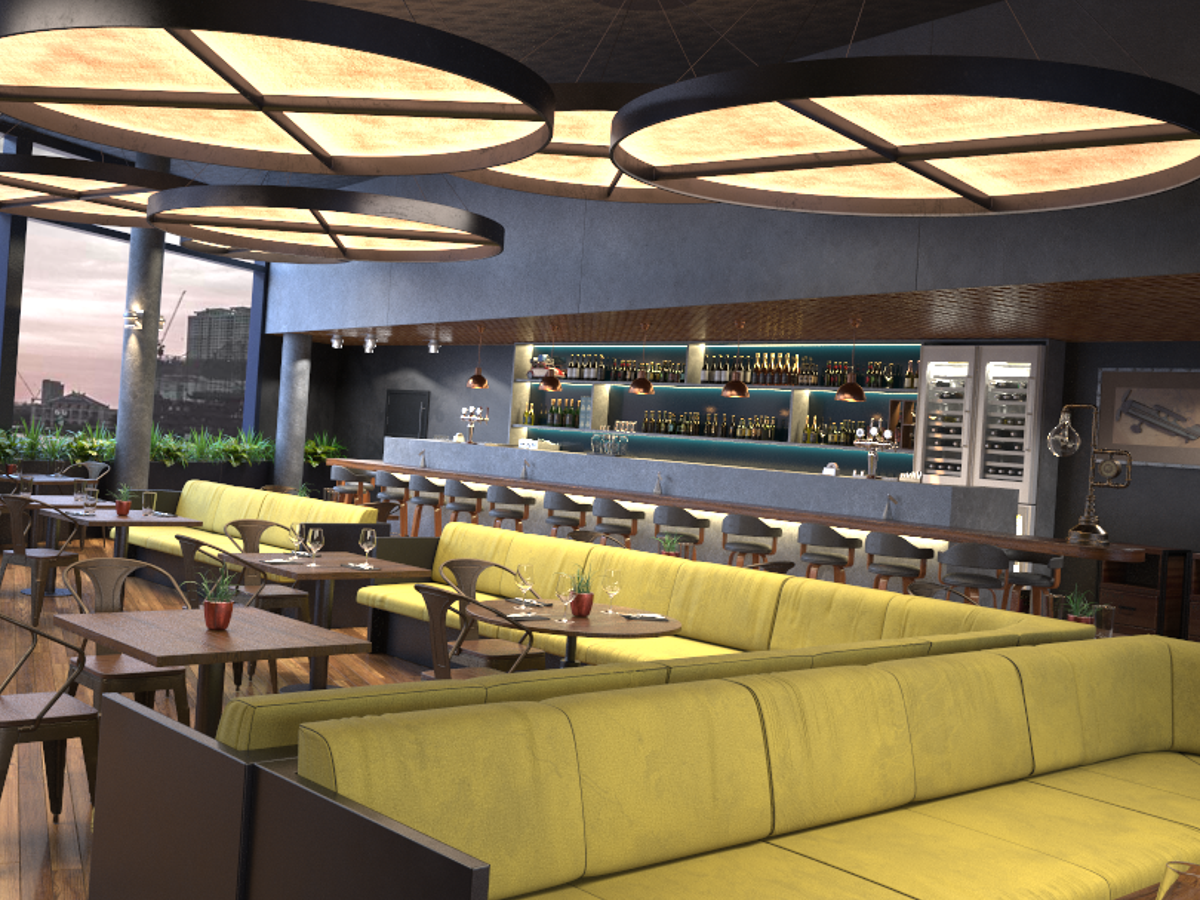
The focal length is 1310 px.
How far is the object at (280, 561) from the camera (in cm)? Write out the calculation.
Endpoints: (262, 560), (300, 559)
True size ≈ 21.9 cm
Size in the image = √((300 - 262)² + (560 - 559)²) = 38 px
Depth = focal length · true size / size in the image = 1310 · 21.9 / 38 = 755.0 cm
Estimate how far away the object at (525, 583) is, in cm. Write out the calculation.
Endpoints: (524, 564), (528, 607)
True size ≈ 21.0 cm
Size in the image = √((528 - 524)² + (607 - 564)²) = 43 px
Depth = focal length · true size / size in the image = 1310 · 21.0 / 43 = 639.8 cm
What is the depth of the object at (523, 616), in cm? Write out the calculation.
Endpoints: (504, 618), (546, 615)
True size ≈ 19.1 cm
Size in the image = √((546 - 504)² + (618 - 615)²) = 42 px
Depth = focal length · true size / size in the image = 1310 · 19.1 / 42 = 595.7 cm
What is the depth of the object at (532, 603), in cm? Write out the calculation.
Endpoints: (504, 600), (553, 604)
True size ≈ 24.3 cm
Size in the image = √((553 - 504)² + (604 - 600)²) = 49 px
Depth = focal length · true size / size in the image = 1310 · 24.3 / 49 = 649.7 cm
